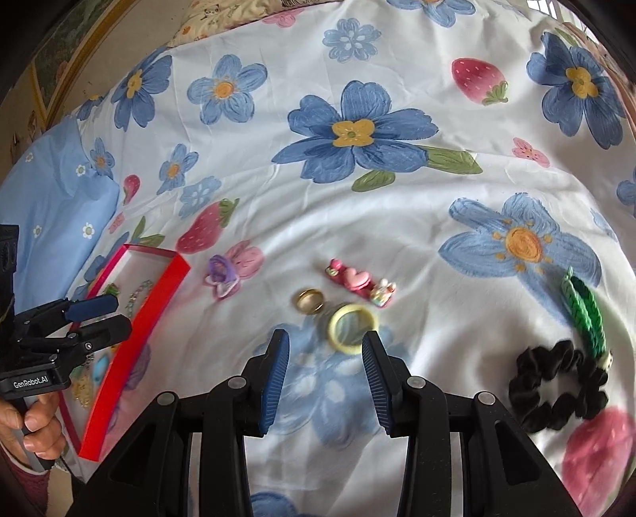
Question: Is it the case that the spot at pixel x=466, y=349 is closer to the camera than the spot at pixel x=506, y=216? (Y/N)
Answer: Y

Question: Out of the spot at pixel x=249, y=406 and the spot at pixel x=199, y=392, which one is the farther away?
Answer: spot at pixel x=199, y=392

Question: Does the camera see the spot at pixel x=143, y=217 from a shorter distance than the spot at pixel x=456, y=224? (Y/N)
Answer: N

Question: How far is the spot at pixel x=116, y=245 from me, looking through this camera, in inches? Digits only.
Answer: 18

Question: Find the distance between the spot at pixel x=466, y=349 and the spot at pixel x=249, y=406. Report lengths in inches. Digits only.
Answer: 5

